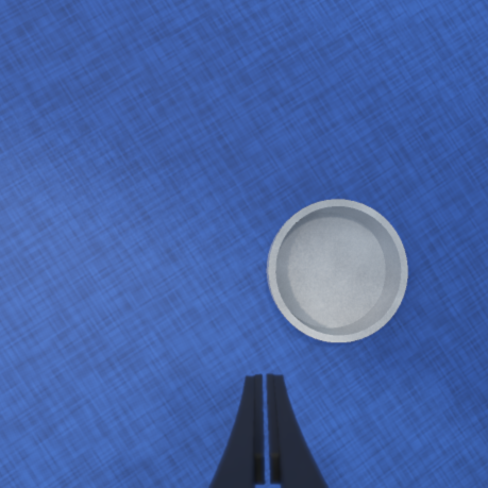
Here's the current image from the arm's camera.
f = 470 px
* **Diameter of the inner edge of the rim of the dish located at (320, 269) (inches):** 3
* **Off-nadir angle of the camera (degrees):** 5
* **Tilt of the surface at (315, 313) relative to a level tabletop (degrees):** 0
